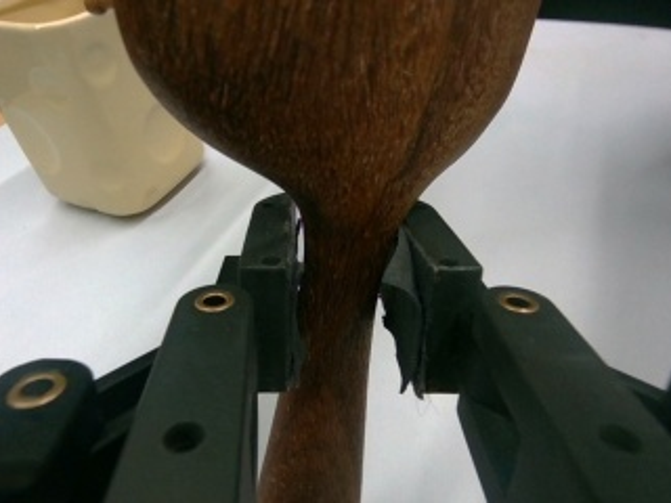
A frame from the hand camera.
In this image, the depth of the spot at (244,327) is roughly 63 mm.
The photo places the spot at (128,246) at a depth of 248 mm.
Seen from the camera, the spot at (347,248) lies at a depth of 78 mm.
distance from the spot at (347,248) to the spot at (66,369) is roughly 45 mm
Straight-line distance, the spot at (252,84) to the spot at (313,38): 11 mm.
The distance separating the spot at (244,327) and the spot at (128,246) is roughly 212 mm.
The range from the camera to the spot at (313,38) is 63 mm.
